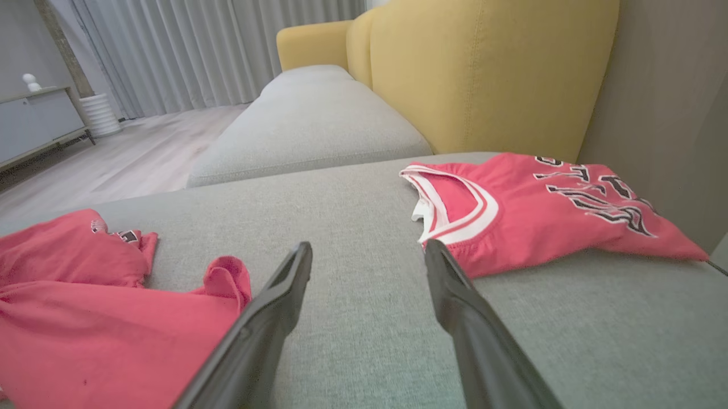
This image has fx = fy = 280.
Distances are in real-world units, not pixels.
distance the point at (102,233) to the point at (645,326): 0.408 metres
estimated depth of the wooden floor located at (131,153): 1.990 metres
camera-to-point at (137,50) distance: 2.923 metres
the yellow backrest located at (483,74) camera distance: 0.507 metres
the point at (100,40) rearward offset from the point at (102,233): 2.588 metres
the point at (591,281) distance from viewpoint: 0.206 metres
